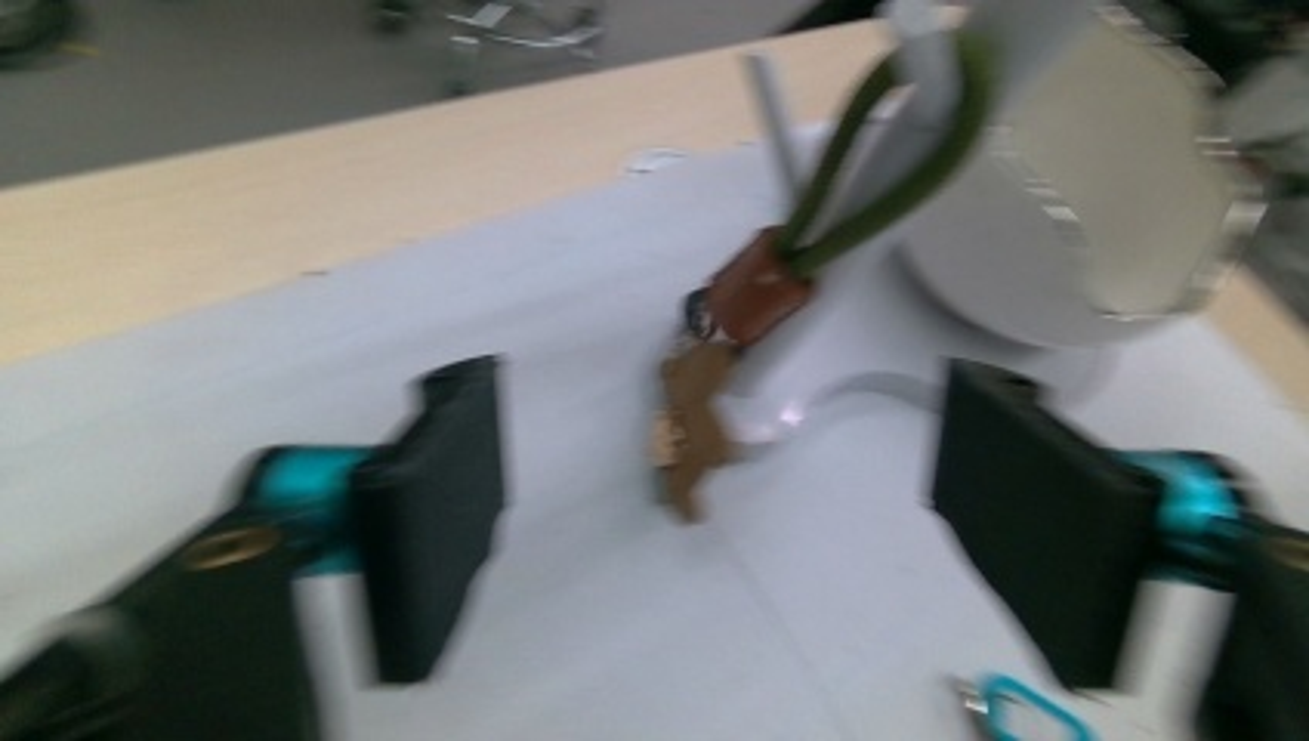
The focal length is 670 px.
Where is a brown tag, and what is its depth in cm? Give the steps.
Position in the image: (757, 291)
Edge pixels: (734, 260), (779, 319)
Size in pixels = √((779 - 734)² + (319 - 260)²) = 74 px
Real size ≈ 2.0 cm
Distance from the camera = focal length · real size / size in pixels = 670 · 2.0 / 74 = 18.1 cm
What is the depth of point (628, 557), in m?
0.211
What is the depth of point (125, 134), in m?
0.960
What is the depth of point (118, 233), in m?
0.227
